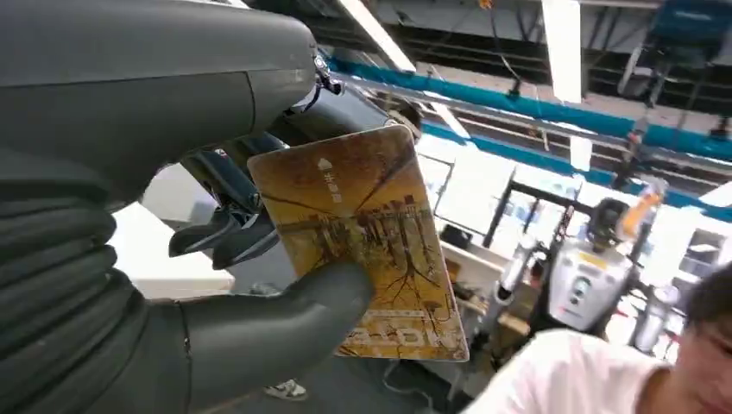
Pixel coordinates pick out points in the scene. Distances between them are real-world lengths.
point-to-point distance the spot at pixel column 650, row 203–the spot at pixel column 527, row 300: 1.06 m
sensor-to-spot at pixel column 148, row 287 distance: 0.45 m
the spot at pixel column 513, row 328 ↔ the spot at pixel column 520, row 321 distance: 0.21 m
